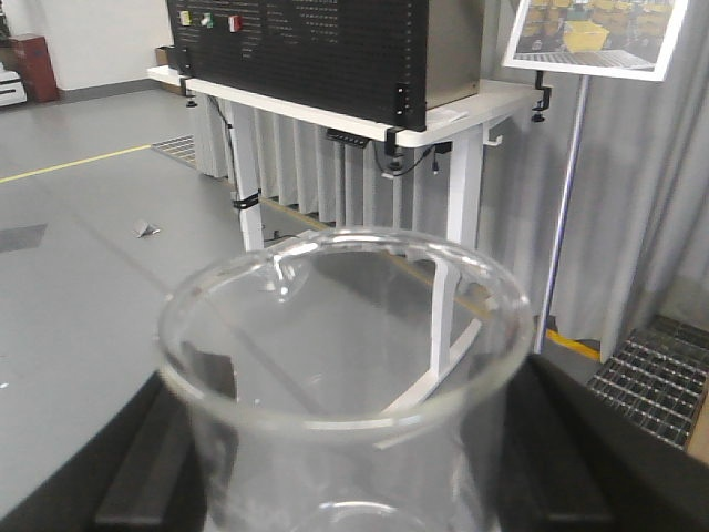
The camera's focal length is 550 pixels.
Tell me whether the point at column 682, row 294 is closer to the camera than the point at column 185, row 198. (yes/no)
yes
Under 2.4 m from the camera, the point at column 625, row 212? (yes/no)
yes
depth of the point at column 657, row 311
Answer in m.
approximately 1.72 m
